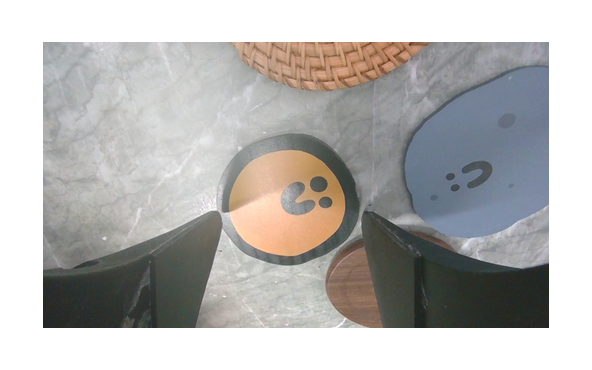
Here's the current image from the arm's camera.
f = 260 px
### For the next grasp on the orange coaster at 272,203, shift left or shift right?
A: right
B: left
B: left

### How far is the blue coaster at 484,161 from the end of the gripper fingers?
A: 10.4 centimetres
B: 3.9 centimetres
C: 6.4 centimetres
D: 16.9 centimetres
A: 10.4 centimetres

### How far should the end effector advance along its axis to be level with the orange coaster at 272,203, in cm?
0.7 centimetres.

